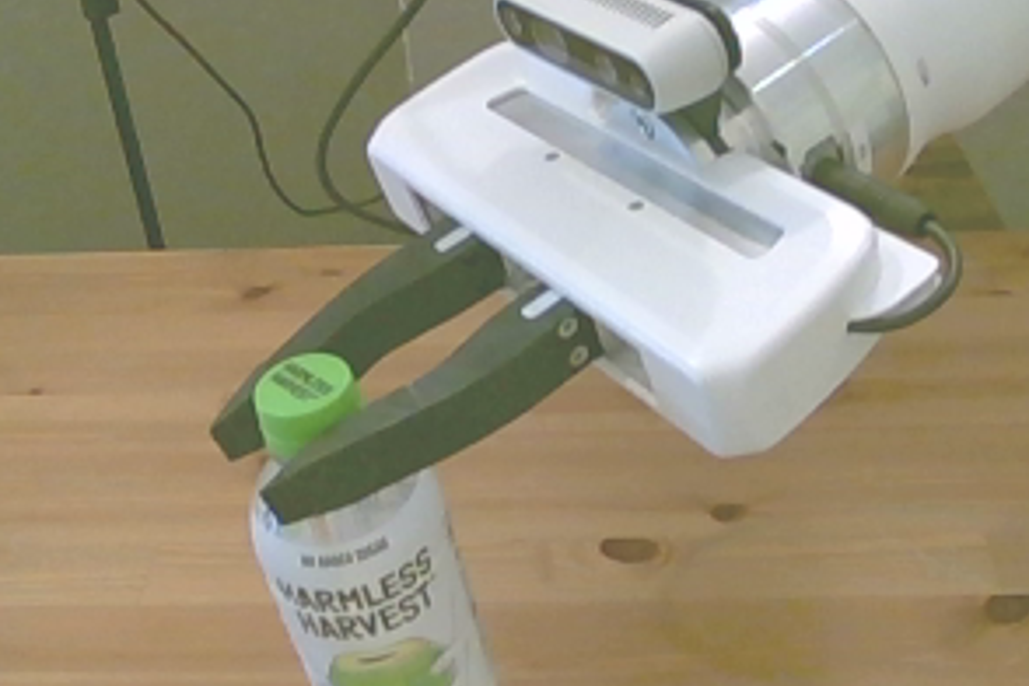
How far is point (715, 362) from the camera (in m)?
0.351
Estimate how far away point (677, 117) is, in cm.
41.6
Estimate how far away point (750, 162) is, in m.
0.408
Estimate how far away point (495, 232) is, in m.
0.421
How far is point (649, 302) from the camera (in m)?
0.374
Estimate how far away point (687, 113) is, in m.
0.419
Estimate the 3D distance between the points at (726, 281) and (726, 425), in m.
0.040
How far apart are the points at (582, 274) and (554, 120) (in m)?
0.088
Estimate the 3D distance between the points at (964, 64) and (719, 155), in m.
0.090
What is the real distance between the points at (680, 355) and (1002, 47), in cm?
17.0
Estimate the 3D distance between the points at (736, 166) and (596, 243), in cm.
4.9
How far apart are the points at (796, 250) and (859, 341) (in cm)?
3.1
